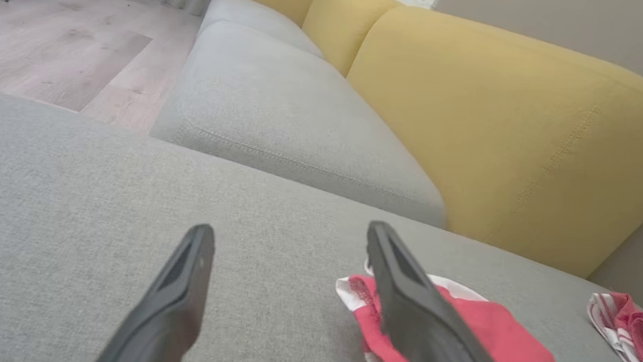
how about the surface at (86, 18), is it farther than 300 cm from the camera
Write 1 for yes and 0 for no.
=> 0
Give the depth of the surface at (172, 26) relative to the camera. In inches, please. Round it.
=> I'd estimate 104 in.
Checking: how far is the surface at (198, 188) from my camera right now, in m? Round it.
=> About 0.36 m from the camera.
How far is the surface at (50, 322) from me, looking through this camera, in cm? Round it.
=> 19 cm or so.
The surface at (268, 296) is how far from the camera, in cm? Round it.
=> Maybe 27 cm.
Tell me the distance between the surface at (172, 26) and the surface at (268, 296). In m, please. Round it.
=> I'd say 2.83 m.
